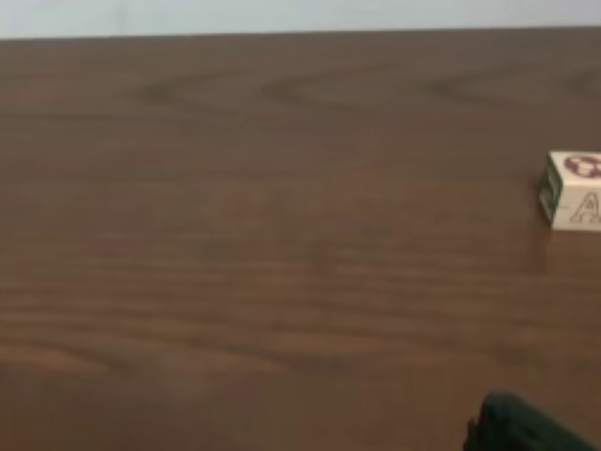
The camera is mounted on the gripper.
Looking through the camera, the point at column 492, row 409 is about 10 centimeters away.
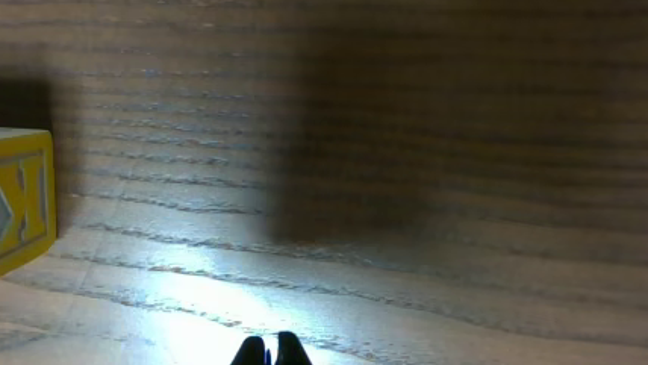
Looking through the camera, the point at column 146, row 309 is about 12 centimeters away.
